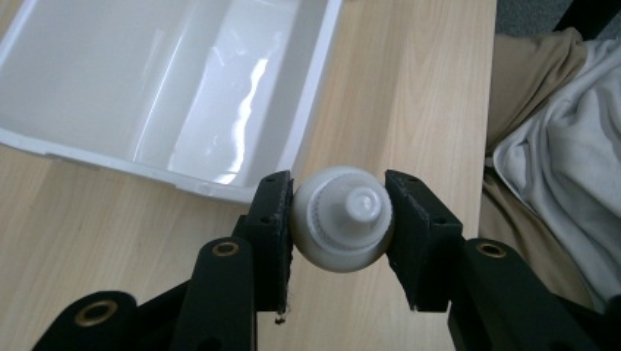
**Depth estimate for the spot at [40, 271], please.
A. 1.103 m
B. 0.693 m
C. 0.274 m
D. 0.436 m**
C

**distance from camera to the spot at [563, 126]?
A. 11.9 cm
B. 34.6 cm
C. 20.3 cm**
B

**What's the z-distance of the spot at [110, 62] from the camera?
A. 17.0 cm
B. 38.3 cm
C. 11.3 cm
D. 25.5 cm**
D

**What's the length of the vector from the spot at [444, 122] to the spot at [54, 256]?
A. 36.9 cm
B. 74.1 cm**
A

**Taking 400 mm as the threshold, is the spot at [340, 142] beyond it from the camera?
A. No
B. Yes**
A

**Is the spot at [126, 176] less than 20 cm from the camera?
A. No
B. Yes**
A

